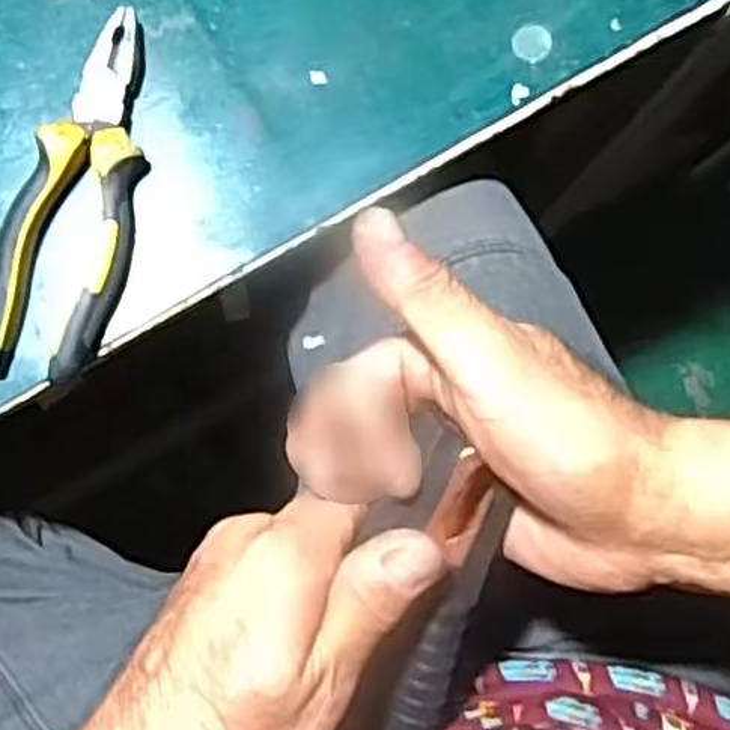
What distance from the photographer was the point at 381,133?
511 mm

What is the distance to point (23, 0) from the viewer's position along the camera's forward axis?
0.506 m

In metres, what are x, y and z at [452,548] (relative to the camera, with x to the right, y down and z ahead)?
(0.028, 0.062, 0.354)

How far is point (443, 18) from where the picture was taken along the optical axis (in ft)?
1.719

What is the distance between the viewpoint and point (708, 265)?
4.146 ft

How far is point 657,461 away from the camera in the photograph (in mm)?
312

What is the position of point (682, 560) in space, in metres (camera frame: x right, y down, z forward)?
(0.095, 0.058, 0.328)

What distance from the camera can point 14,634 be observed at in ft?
1.646

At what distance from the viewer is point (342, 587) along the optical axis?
0.333 metres

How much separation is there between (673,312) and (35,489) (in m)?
0.806

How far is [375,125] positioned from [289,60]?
61 mm

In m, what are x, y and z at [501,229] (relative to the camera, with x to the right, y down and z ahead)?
(0.073, -0.078, 0.551)

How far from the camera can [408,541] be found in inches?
12.99

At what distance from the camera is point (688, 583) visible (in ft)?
1.094

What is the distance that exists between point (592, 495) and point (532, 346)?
0.156 feet
